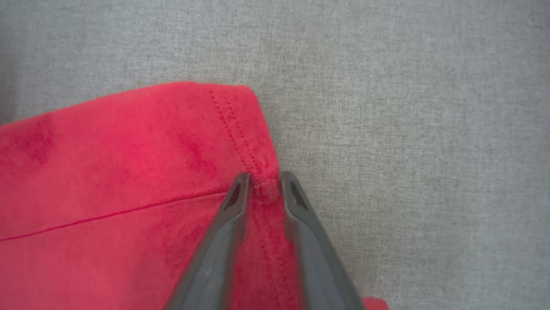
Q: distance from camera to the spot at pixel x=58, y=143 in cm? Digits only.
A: 11.0
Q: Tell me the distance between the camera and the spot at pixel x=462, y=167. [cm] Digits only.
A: 10.2
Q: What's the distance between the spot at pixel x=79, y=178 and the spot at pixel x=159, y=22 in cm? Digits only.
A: 9.2
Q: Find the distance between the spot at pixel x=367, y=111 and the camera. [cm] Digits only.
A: 10.7
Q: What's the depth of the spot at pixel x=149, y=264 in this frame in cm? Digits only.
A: 9.9
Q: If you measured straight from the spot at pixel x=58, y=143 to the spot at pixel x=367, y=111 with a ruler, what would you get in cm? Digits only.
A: 16.0
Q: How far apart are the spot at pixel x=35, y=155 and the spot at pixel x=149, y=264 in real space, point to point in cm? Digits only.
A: 8.6
